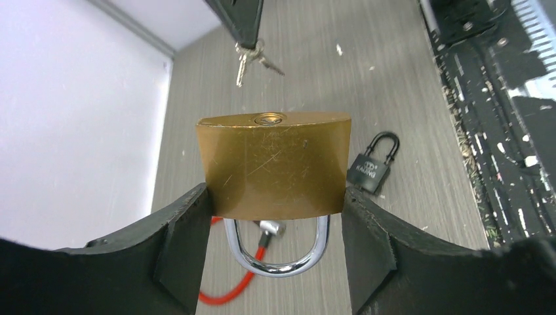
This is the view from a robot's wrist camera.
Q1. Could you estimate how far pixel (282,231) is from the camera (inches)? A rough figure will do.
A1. 20 in

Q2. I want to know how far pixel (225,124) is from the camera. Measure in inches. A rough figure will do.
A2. 5 in

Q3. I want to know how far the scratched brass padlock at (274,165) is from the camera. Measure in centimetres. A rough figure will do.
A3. 12 cm

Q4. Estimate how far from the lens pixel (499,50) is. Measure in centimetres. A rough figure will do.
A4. 40 cm

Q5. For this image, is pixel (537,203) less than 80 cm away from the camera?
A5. yes

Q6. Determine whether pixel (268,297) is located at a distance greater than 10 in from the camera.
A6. yes

